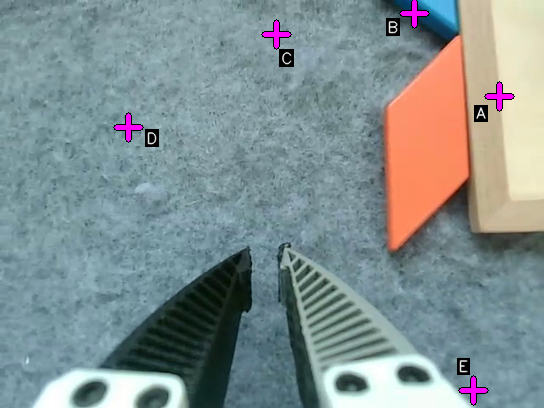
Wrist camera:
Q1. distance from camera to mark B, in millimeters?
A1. Maybe 137 mm.

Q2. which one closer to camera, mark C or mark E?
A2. Mark E, I think.

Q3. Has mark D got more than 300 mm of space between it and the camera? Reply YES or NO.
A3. NO

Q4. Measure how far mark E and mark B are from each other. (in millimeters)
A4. About 129 mm apart.

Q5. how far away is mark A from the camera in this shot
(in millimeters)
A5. I'd say 130 mm.

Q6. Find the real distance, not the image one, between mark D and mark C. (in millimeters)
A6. Estimated: 69 mm.

